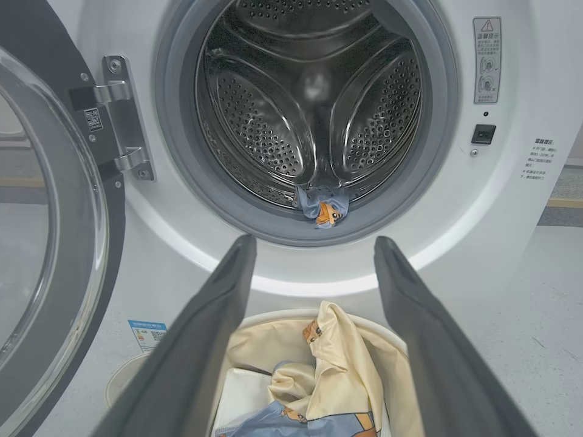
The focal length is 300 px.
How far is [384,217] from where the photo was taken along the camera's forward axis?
371 mm

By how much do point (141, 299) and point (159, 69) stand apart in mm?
342

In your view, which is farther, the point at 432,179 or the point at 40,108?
the point at 432,179

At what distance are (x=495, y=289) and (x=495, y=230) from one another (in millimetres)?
106

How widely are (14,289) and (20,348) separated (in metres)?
0.049

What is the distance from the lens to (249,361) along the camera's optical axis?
1.489 ft

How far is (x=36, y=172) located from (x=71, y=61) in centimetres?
10.3

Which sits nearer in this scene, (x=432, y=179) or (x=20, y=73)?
(x=20, y=73)

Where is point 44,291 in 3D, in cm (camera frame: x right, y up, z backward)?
(-21.2, -6.2, -27.1)

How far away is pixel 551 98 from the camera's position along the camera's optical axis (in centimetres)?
25.6

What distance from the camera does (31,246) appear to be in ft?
0.844

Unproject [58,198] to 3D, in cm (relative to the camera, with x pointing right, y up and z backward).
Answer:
(-20.0, 1.7, -27.0)

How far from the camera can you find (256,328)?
0.439 m

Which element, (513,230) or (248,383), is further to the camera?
(248,383)

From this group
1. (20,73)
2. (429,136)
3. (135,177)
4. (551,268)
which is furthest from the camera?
(551,268)

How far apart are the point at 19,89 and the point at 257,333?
1.218ft

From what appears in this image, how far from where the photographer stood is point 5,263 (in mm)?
242

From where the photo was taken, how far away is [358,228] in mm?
386

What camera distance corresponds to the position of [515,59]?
254mm

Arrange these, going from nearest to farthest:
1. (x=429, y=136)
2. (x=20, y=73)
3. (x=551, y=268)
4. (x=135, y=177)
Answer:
1. (x=20, y=73)
2. (x=429, y=136)
3. (x=135, y=177)
4. (x=551, y=268)

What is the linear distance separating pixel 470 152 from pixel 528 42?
11.5 cm

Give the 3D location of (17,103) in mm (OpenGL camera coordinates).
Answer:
(-200, 84, -226)

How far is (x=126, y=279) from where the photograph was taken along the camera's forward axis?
18.27 inches
